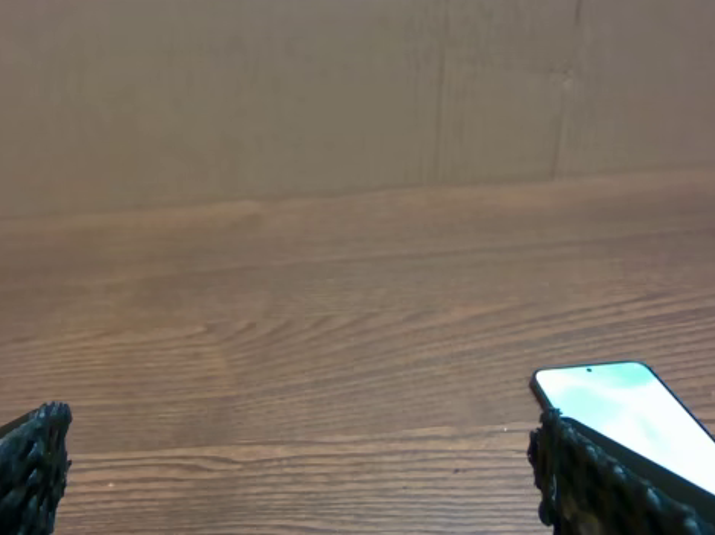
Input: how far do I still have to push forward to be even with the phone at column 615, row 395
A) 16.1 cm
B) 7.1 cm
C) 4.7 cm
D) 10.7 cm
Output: A)
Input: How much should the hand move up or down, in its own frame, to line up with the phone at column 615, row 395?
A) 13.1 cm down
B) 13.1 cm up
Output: A)
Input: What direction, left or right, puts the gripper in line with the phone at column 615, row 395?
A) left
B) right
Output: B)
